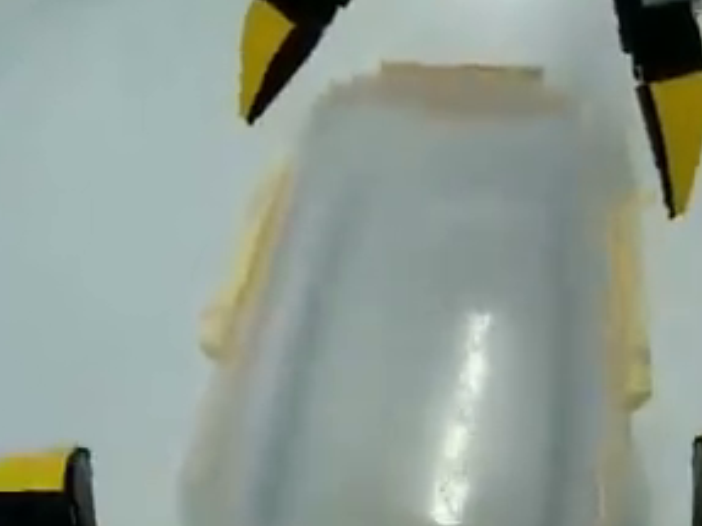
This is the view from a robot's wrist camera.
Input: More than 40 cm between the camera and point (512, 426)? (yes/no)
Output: no
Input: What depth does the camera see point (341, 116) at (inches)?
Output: about 11.3 in
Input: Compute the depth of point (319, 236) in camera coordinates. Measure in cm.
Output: about 24.5 cm
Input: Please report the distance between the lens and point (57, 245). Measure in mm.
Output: about 274 mm
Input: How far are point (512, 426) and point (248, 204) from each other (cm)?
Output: about 16.8 cm
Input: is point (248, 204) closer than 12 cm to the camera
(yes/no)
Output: no
